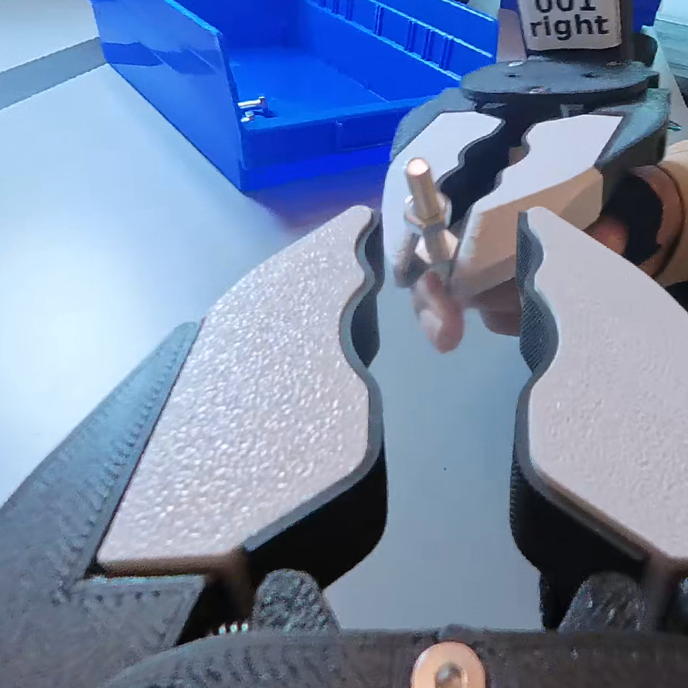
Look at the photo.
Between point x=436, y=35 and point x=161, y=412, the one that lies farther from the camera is point x=436, y=35.
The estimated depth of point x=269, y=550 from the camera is 7.0 centimetres.
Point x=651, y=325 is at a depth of 8.8 centimetres.
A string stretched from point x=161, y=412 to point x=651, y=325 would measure 6.9 centimetres.
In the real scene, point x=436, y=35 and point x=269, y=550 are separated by 48.9 centimetres, point to point.
